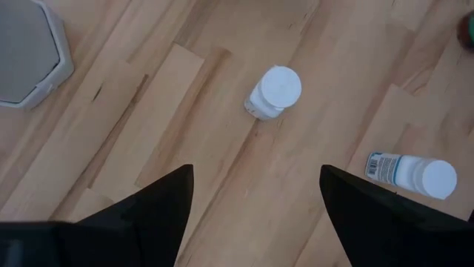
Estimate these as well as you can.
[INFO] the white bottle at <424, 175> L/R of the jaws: right
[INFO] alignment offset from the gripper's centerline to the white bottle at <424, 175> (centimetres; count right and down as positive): [17.9, 6.6]
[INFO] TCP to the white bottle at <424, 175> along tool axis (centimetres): 11.9
